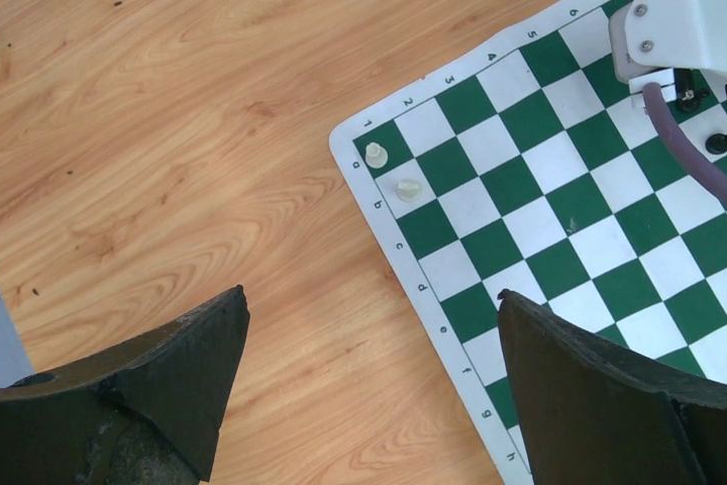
Operator: Is the black pawn at 720,141 on the gripper's right or left side? Format: JSON
Robot: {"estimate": "right"}
Operator: Suppose you drive the end effector forward by 6.8 centimeters. Would you still come up short of the board at 559,212? Format: JSON
Robot: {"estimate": true}
Operator: is the board at 559,212 on the gripper's right side
Format: JSON
Robot: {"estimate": true}
Operator: How much further along its pointing direction must the tool tip go to reach the level of the black pawn at 720,141, in cm? Roughly is fine. Format: JSON
Robot: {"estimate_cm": 18}
